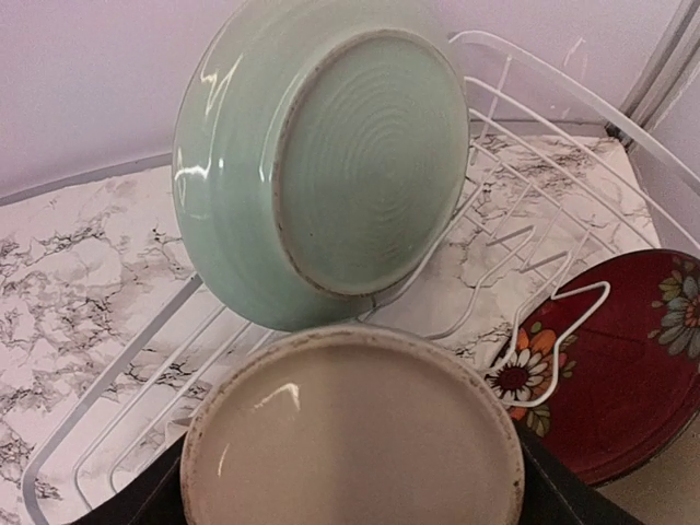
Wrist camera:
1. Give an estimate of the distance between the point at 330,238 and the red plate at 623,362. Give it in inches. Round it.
6
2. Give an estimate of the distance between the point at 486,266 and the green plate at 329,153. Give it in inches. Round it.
7
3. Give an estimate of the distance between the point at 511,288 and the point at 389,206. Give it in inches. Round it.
6
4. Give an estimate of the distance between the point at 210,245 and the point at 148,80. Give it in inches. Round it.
9
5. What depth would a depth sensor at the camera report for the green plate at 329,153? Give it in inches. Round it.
5
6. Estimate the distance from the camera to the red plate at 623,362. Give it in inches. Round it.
6
